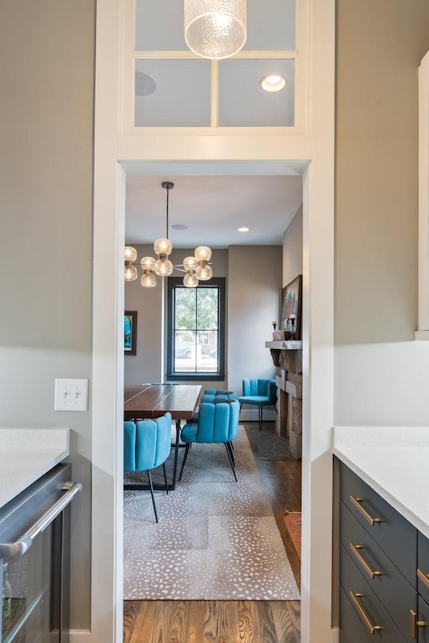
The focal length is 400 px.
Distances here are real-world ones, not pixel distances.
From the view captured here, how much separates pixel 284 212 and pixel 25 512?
4656 millimetres

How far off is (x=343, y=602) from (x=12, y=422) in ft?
4.72

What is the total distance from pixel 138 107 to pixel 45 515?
152 cm

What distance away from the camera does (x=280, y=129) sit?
1.60 metres

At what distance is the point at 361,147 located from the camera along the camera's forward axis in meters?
1.60

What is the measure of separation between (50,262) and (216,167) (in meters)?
0.77

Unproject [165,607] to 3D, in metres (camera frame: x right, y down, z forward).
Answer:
(-0.24, 1.43, 1.91)

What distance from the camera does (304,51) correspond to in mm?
1617

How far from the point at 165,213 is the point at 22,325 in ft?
13.0

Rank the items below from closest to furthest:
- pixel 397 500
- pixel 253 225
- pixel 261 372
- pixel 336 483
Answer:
pixel 397 500, pixel 336 483, pixel 253 225, pixel 261 372

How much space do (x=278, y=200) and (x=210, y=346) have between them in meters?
3.21

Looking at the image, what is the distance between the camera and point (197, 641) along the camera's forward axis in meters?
1.68

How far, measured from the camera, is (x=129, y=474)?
389cm

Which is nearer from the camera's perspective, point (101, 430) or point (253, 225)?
point (101, 430)

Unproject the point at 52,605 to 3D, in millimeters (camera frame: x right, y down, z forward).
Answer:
(-566, 992, 1336)

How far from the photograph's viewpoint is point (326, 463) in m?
1.54

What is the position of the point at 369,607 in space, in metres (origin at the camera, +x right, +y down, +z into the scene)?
(0.48, 0.89, 1.19)

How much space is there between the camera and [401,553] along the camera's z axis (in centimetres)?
101

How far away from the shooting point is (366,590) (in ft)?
4.01

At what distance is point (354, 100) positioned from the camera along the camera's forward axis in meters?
1.61

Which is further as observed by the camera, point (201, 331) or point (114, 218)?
point (201, 331)

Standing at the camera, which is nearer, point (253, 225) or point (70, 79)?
point (70, 79)

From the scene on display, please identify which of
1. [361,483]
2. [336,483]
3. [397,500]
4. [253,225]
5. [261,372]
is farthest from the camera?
[261,372]
